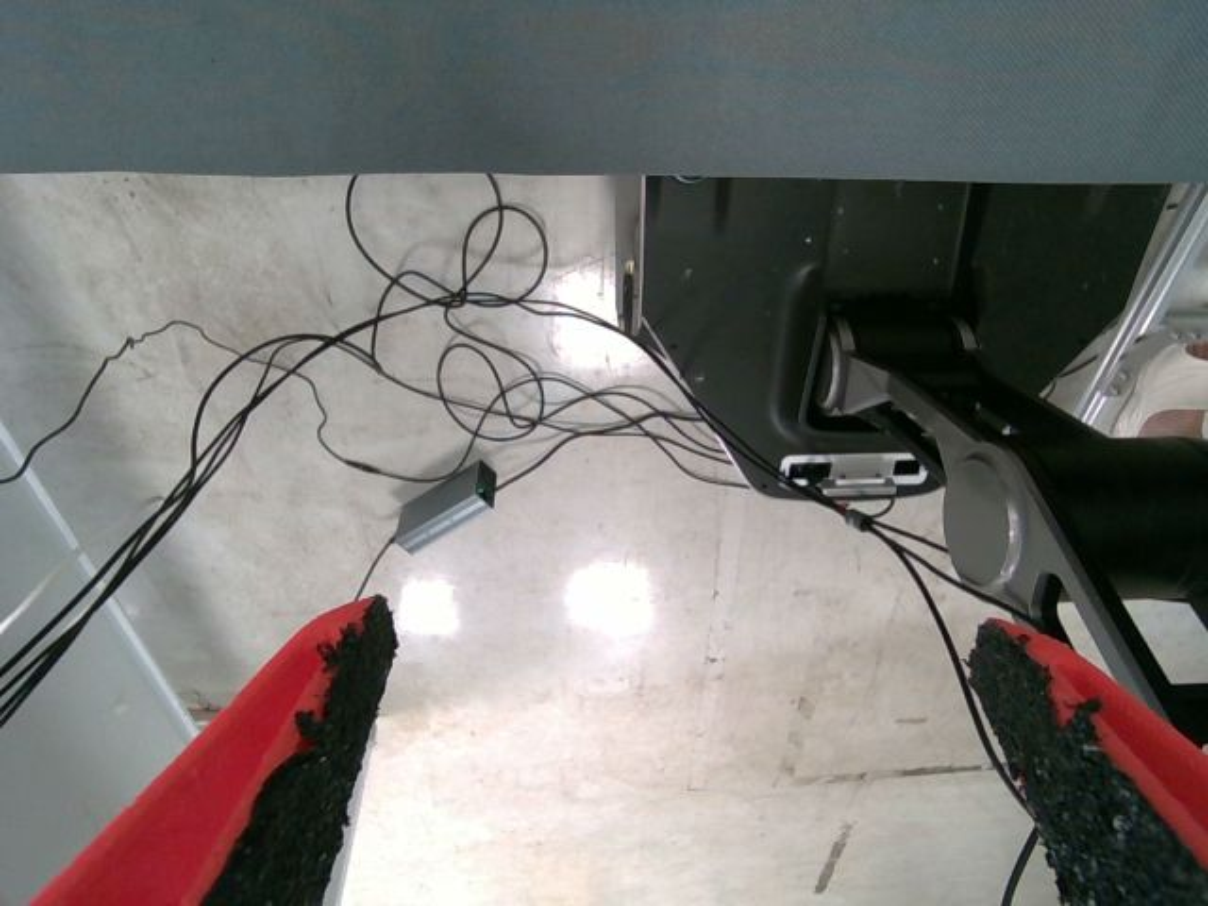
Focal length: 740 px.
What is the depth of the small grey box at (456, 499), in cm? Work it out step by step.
True span ≈ 23.1 cm
Opposite edges: (393, 537), (496, 476)
Span in pixels = √((496 − 393)² + (537 − 476)²) = 120 px
Depth = focal length × true span ÷ span in pixels = 740 × 23.1 ÷ 120 = 142.4 cm
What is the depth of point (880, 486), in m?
1.041
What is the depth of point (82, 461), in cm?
138.1
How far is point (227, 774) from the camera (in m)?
0.066
